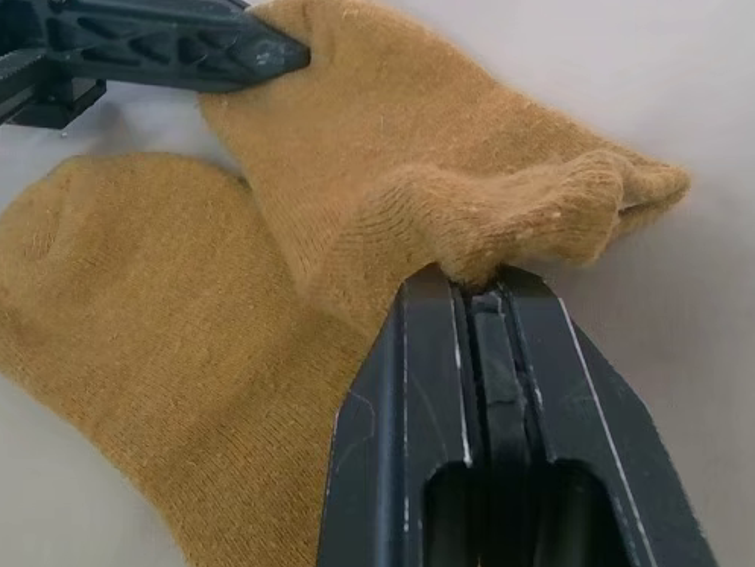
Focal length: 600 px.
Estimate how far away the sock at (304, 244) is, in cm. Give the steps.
Real size: about 12.7 cm
Edges: (105, 453), (475, 66)
Size in pixels = sqrt((475 - 105)^2 + (453 - 66)^2) = 535 px
Distance = focal length * real size / size in pixels = 600 * 12.7 / 535 = 14.2 cm
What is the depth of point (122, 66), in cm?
17.6
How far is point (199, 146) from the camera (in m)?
0.191
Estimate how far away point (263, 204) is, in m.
0.154
